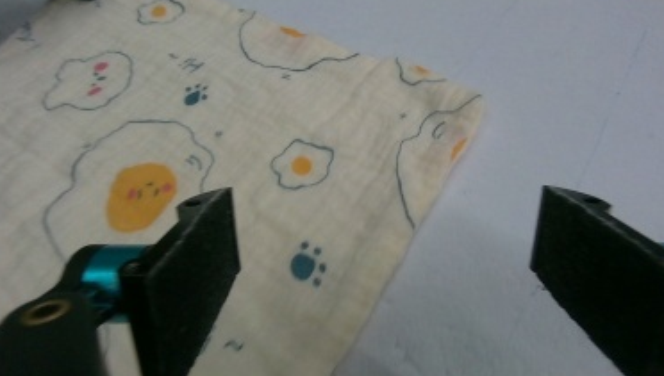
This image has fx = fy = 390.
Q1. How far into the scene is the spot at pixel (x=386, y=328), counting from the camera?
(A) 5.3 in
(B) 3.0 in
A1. A

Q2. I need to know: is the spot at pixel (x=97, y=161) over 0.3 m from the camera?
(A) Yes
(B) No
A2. B

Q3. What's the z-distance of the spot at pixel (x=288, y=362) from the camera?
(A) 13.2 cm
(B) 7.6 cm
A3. A

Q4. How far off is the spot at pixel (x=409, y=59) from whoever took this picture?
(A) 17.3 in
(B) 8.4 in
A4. B

